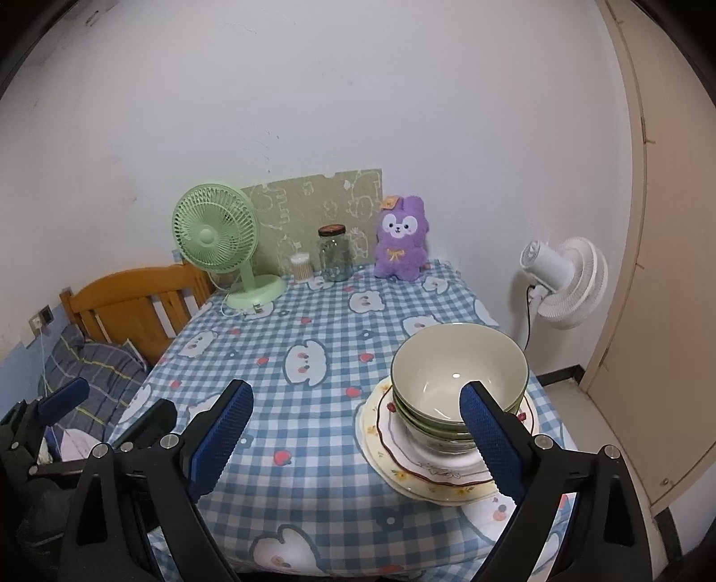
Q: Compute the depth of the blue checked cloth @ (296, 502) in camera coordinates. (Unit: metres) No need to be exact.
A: ~0.24 m
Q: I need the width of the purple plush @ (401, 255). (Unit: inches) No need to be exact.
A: ~5 in
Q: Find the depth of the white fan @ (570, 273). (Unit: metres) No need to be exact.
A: ~0.60 m
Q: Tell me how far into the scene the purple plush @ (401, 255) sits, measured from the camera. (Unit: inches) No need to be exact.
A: ~26 in
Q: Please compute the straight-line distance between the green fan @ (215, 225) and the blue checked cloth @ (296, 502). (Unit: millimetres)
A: ~516 mm
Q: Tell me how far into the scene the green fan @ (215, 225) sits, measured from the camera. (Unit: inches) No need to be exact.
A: ~20 in
